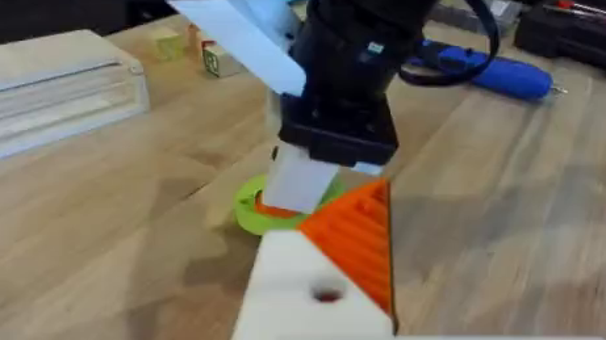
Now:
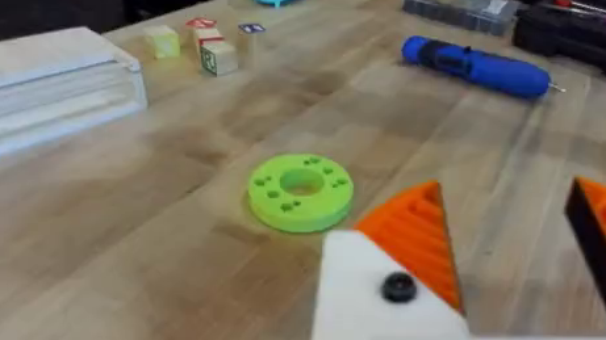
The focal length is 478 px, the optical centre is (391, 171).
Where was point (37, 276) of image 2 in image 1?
[39, 277]
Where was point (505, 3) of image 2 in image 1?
[507, 5]
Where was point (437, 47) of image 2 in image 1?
[438, 49]
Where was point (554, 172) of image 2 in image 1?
[556, 173]
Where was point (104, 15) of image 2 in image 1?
[108, 17]
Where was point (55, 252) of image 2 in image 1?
[58, 253]
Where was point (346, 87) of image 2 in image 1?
hidden
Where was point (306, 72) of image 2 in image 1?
hidden
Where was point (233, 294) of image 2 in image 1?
[234, 295]
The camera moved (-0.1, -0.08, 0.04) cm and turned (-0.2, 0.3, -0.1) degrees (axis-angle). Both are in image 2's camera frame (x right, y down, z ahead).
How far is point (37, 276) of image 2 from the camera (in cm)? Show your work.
In image 1: (39, 277)
Lens distortion: small
Without the rotation = (39, 277) rotated by (0.2, -0.3, 0.1) degrees = (35, 275)
Parallax in x = 35 − 37 = -2 px, too small to triangulate
Depth by eye ≈ 32.3 cm
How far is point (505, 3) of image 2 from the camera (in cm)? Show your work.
In image 1: (507, 5)
Lens distortion: small
Without the rotation = (507, 5) rotated by (0.2, -0.3, 0.1) degrees = (505, 4)
Parallax in y = 4 − 3 = 1 px, too small to triangulate
Depth by eye ≈ 87.1 cm
